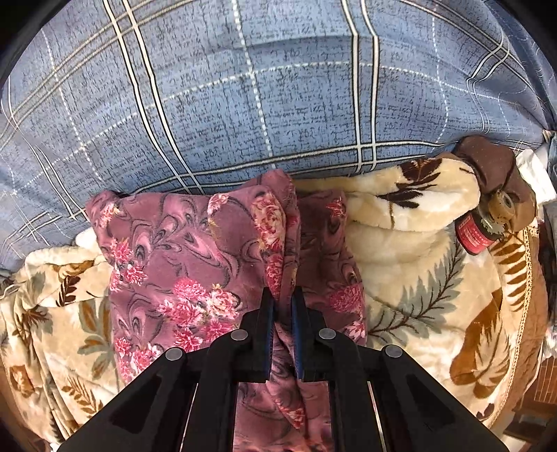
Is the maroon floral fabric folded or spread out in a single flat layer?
Folded
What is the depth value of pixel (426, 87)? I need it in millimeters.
The depth is 119 mm.
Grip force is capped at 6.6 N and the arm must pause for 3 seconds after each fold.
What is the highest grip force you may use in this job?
The highest grip force I may use is 6.6 N.
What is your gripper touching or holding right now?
Maroon floral cloth
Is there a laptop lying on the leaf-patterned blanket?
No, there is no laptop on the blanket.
